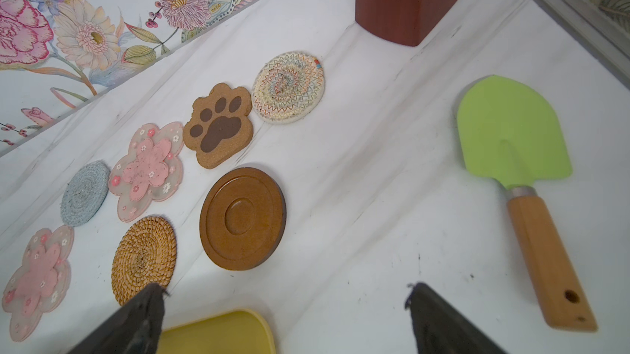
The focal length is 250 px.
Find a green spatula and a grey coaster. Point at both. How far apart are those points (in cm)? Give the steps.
Green spatula: pixel (507, 122), depth ≈ 22.1 cm
Grey coaster: pixel (87, 189), depth ≈ 42.9 cm
Difference across the image ≈ 53.9 cm
Depth difference = 42.9 - 22.1 = 20.8 cm
Total distance = √(difference across the image² + depth difference²) = √(53.9² + 20.8²) = 57.8 cm
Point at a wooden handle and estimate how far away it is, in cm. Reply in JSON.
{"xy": [567, 313], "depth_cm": 14.9}
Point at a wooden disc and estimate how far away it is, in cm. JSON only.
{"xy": [244, 205], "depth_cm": 29.6}
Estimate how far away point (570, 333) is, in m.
0.17
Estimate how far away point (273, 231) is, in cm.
26.6
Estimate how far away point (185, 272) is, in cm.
30.0
